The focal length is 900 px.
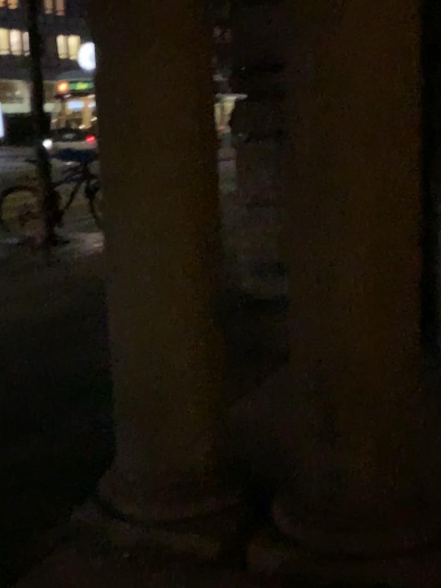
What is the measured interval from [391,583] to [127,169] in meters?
1.53

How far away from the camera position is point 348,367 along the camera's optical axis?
2.76 m

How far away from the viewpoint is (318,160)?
8.90 feet

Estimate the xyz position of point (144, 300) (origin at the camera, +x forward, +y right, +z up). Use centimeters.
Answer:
(302, -25, -2)

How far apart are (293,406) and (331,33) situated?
2082 mm

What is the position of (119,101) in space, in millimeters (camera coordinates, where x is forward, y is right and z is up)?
(2923, -328, 627)

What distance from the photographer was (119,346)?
3.11 m

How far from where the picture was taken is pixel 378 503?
2.83 m

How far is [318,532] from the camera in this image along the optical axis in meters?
2.94

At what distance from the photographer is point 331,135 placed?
2.66 metres

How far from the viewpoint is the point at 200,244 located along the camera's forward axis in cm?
294

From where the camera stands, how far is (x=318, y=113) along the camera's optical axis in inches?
106

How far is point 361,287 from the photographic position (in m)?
2.69

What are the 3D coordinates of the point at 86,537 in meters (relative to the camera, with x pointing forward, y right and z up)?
(3.16, -0.47, -0.85)
